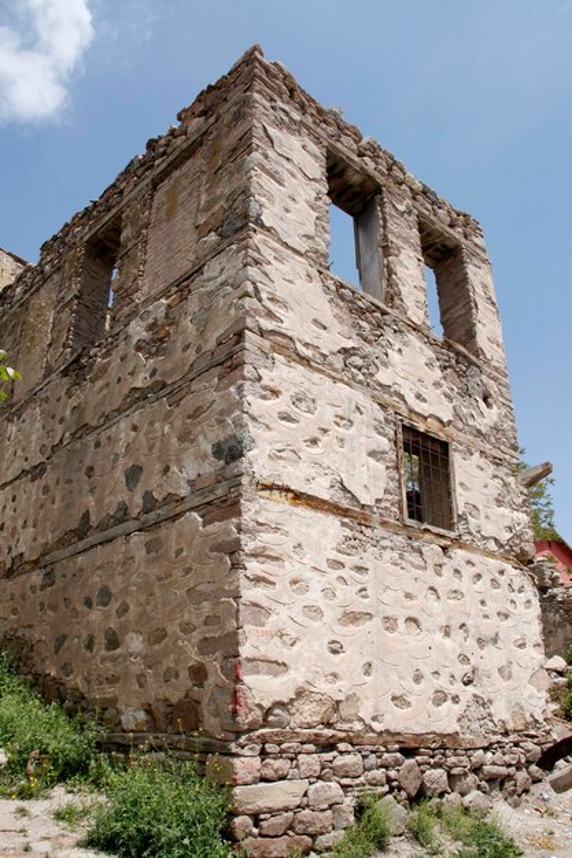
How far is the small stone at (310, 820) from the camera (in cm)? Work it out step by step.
Endpoints: (293, 822), (332, 822)
True size ≈ 25.4 cm
Size in the image = 332 - 293 = 39 px
Focal length ≈ 690 px
Distance = focal length · true size / size in the image = 690 · 25.4 / 39 = 449.4 cm
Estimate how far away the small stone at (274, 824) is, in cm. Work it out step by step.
Endpoints: (259, 829), (292, 821)
True size ≈ 21.8 cm
Size in the image = √((292 - 259)² + (829 - 821)²) = 34 px
Distance = focal length · true size / size in the image = 690 · 21.8 / 34 = 442.4 cm
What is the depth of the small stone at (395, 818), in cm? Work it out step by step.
Endpoints: (387, 795), (401, 835)
True size ≈ 31.3 cm
Size in the image = √((401 - 387)² + (835 - 795)²) = 42 px
Distance = focal length · true size / size in the image = 690 · 31.3 / 42 = 514.2 cm
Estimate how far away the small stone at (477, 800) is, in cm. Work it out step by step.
Endpoints: (462, 802), (491, 802)
True size ≈ 24.4 cm
Size in the image = 491 - 462 = 29 px
Distance = focal length · true size / size in the image = 690 · 24.4 / 29 = 580.6 cm
